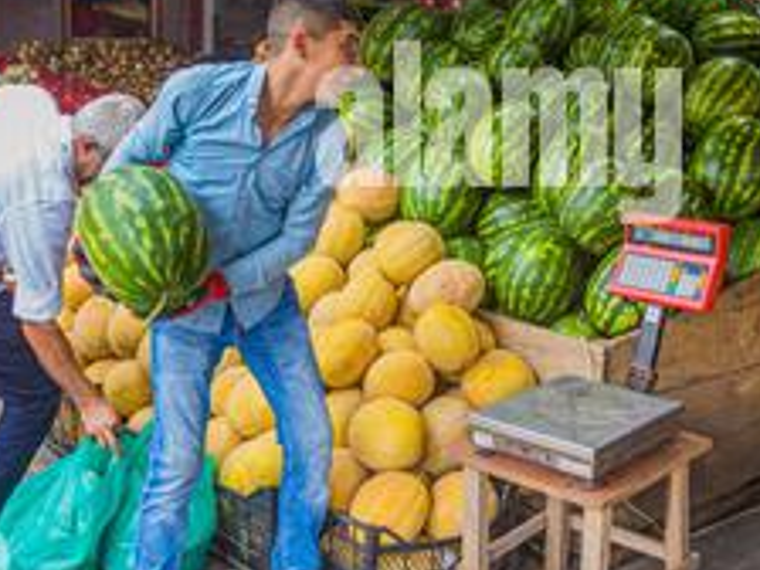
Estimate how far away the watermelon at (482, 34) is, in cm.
569.5
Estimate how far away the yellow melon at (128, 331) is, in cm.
484.0
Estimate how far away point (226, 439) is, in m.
4.375
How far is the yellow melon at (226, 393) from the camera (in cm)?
458.2
